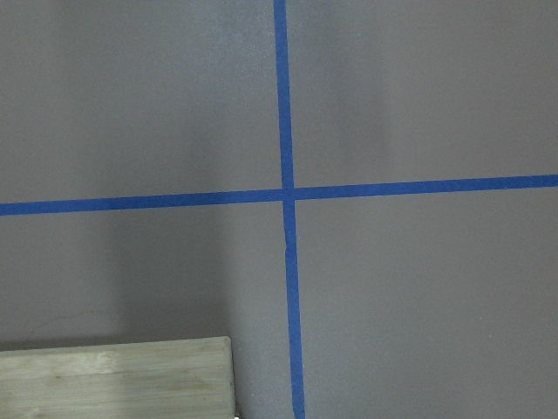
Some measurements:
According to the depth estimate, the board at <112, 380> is 31.6 cm from the camera.
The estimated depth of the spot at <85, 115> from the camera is 33.4 cm.
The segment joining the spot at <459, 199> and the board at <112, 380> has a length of 31.5 cm.
